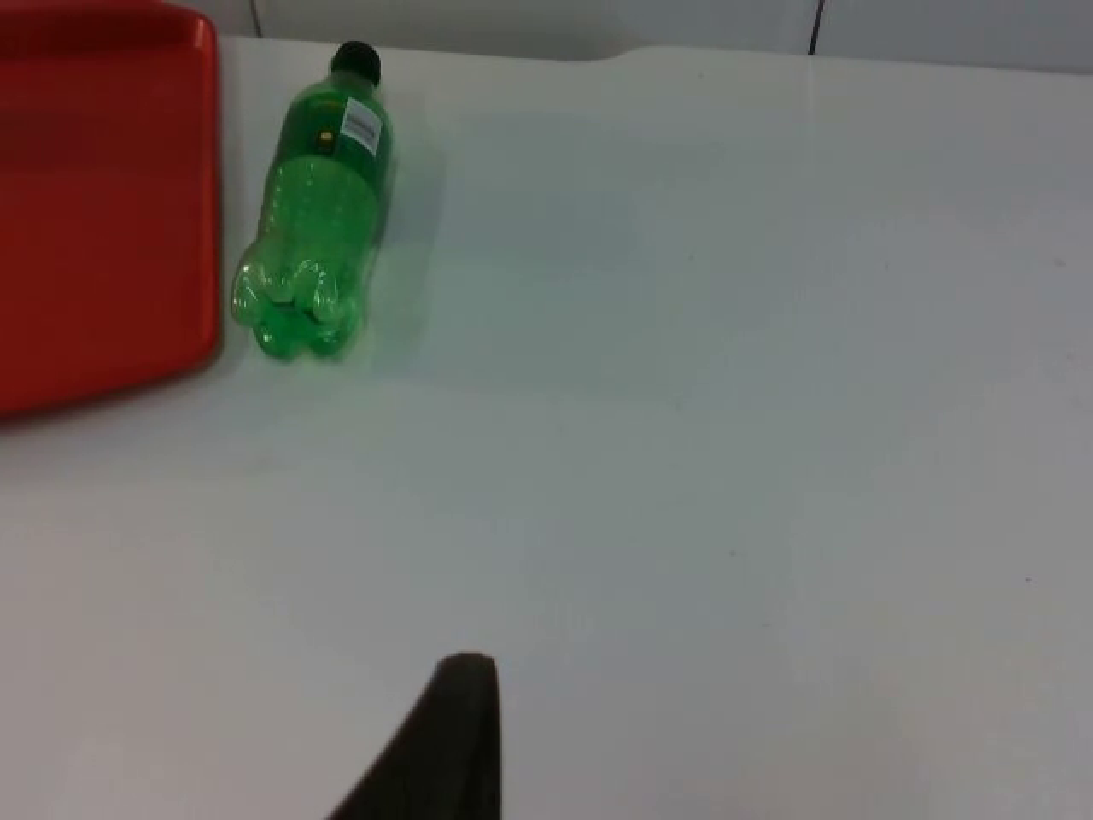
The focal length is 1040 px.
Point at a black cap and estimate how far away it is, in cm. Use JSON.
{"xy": [356, 62], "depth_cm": 63.0}
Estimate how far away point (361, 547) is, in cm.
45.3
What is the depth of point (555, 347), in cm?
52.8
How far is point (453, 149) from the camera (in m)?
0.637
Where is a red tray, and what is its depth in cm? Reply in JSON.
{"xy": [86, 222], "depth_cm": 59.5}
